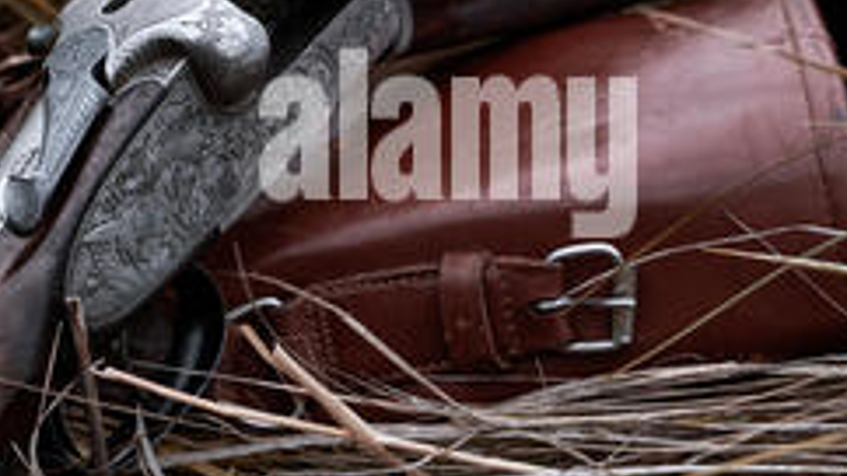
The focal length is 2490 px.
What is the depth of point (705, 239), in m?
0.779
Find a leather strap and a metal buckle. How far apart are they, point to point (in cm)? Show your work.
Leather strap: pixel (425, 320), depth ≈ 78.2 cm
Metal buckle: pixel (610, 299), depth ≈ 77.4 cm
Gap across the image ≈ 5.8 cm
Depth gap = 78.2 - 77.4 = 0.8 cm
Distance = √(gap across the image² + depth gap²) = √(5.8² + 0.8²) = 5.9 cm
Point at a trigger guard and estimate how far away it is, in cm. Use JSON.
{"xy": [159, 369], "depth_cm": 75.7}
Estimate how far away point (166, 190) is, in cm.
72.9
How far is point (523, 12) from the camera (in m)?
0.855
